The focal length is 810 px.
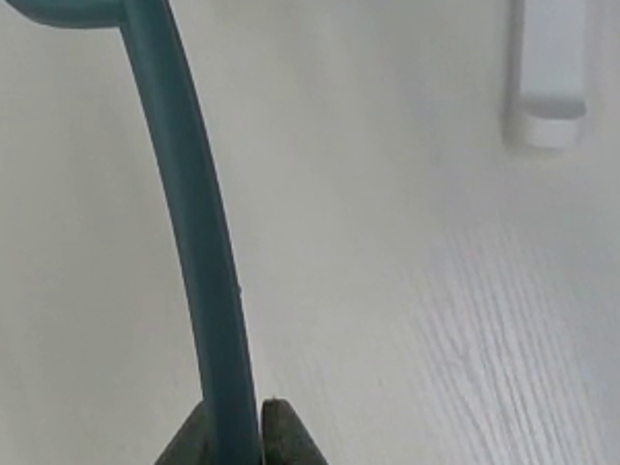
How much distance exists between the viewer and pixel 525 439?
0.379 meters

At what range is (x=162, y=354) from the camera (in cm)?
39.1

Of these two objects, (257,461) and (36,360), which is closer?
(257,461)

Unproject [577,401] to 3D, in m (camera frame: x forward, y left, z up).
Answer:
(0.381, -0.125, -0.080)

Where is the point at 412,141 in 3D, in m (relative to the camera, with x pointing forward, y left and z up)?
(0.401, -0.049, 0.043)

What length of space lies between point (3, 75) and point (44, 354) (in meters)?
0.145

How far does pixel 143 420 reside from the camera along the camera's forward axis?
387mm

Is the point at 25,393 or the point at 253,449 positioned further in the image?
the point at 25,393

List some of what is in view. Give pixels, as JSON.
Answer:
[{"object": "teal hanger", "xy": [166, 153]}]

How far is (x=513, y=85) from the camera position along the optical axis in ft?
1.288

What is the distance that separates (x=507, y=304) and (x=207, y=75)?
0.184 m

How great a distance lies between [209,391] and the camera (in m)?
0.108

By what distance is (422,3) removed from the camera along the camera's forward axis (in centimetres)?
41.0

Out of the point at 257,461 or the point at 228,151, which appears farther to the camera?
the point at 228,151

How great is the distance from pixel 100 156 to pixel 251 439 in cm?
31.9

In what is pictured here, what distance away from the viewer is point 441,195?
0.397 metres

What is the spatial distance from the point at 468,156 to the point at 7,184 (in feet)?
0.753

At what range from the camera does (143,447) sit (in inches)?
15.16
